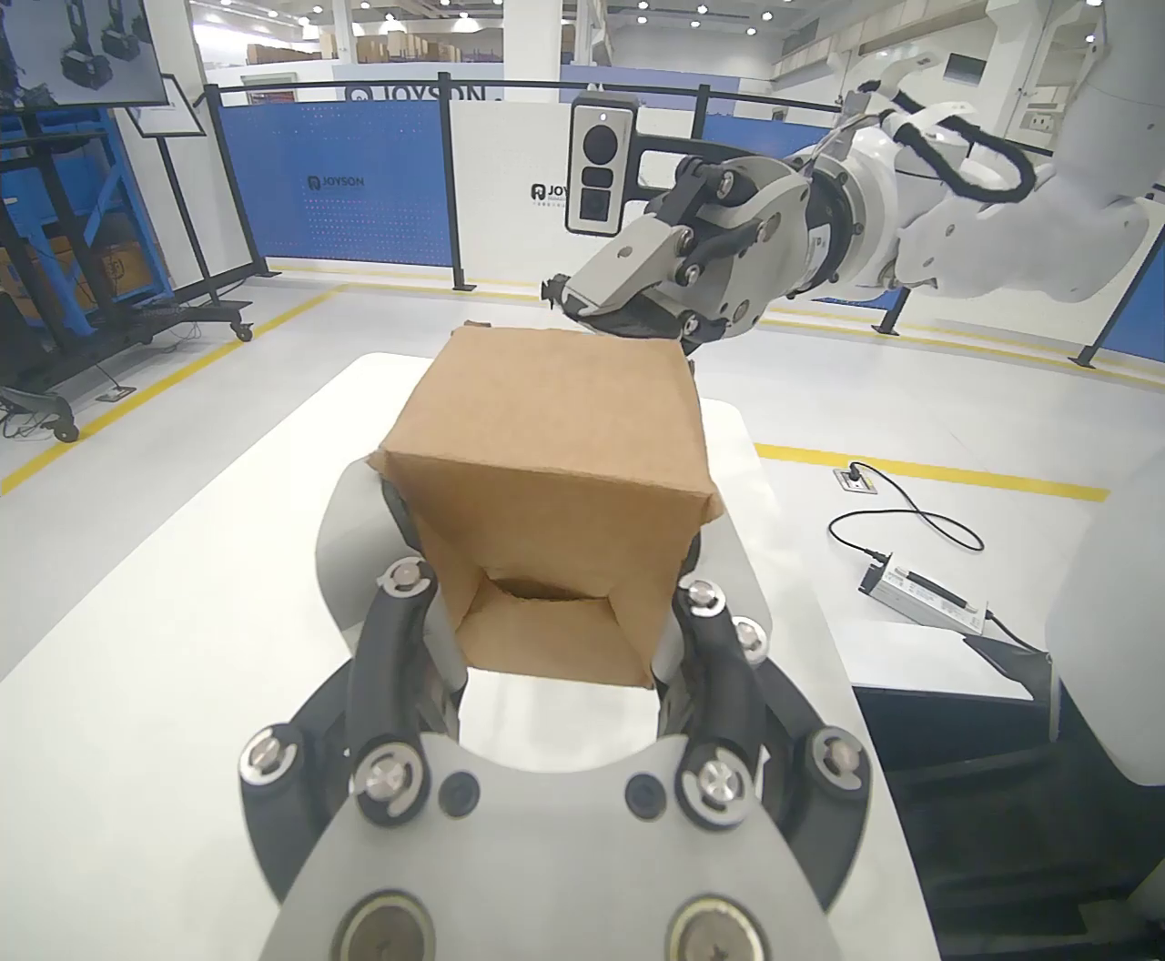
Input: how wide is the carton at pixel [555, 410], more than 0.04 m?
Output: Yep.
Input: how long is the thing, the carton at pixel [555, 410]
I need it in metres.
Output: 0.111 m.
